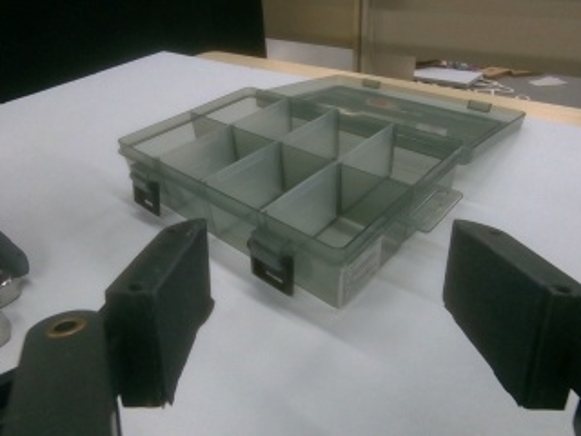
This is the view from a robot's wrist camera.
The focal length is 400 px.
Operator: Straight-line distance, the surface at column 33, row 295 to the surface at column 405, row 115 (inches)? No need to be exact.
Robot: Approximately 13 in.
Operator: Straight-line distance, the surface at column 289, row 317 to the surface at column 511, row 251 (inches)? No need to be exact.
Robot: Approximately 5 in.
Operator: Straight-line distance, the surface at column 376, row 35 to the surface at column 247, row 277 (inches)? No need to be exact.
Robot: Approximately 69 in.
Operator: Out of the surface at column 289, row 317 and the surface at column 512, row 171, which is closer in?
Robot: The surface at column 289, row 317.
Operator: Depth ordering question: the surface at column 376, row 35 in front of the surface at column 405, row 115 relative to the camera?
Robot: No.
